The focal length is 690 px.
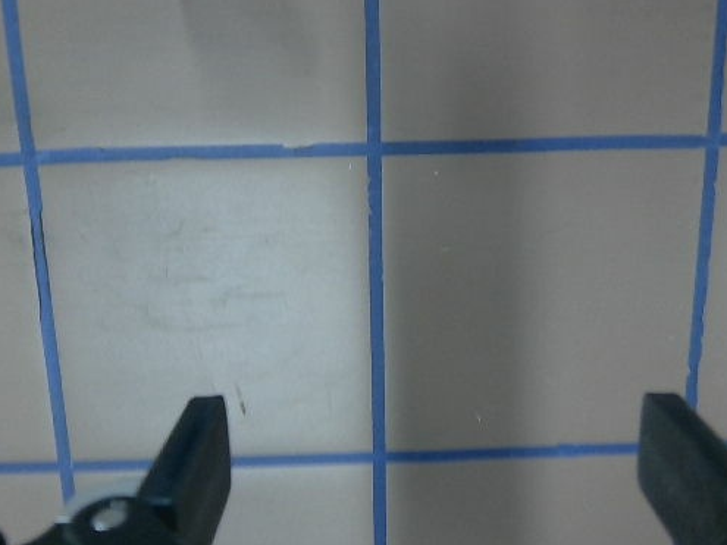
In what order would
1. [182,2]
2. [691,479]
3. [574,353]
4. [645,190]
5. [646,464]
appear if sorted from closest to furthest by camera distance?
1. [691,479]
2. [646,464]
3. [182,2]
4. [645,190]
5. [574,353]

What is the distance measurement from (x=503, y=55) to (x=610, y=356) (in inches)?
9.34

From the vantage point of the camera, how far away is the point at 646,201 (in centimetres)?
48.6

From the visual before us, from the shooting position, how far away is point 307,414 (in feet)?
1.732

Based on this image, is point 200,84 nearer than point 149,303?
Yes

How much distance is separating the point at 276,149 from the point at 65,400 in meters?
0.248

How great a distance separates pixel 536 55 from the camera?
0.460 metres

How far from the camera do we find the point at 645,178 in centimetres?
48.2

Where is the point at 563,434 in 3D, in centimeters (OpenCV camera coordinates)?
(15.4, 12.5, 53.3)

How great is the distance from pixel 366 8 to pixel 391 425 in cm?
30.4

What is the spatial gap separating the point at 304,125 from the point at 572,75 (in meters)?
0.188

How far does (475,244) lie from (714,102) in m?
0.194

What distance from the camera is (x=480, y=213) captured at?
1.603ft

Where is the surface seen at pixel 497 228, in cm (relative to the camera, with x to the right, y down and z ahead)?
(9.6, -3.2, 49.1)

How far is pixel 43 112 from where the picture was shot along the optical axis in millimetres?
471

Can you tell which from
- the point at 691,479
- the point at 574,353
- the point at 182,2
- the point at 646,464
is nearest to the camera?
the point at 691,479

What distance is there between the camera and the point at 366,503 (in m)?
0.546

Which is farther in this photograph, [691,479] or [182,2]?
[182,2]

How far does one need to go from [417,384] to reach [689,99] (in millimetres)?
283

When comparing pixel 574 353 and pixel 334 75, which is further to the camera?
pixel 574 353

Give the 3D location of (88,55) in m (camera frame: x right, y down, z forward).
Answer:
(-0.185, -0.147, 0.461)

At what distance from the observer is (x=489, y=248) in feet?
1.625

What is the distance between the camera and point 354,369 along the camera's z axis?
20.42 inches
